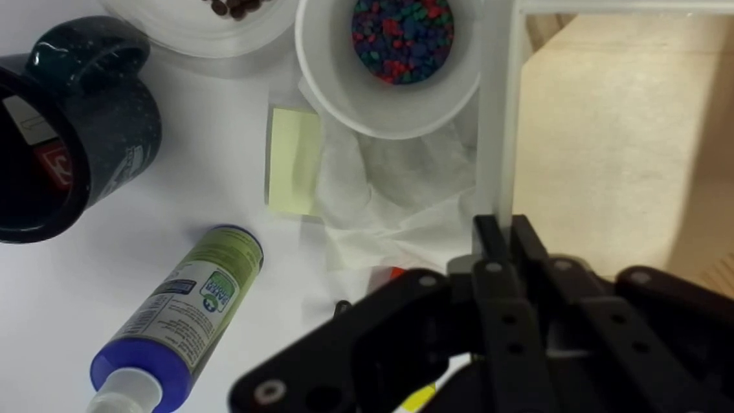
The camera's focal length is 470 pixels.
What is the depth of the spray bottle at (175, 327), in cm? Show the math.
True size ≈ 4.8 cm
Edges: (145, 301), (210, 357)
Size in pixels = √((210 - 145)² + (357 - 301)²) = 86 px
Distance from the camera = focal length · true size / size in pixels = 470 · 4.8 / 86 = 26.2 cm
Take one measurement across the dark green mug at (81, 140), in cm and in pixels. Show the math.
True size ≈ 10.5 cm
Edges: (81, 18), (81, 215)
Size in pixels = 215 - 18 = 197 px
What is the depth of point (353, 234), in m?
0.336
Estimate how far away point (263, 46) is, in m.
0.308
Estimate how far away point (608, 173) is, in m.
0.219
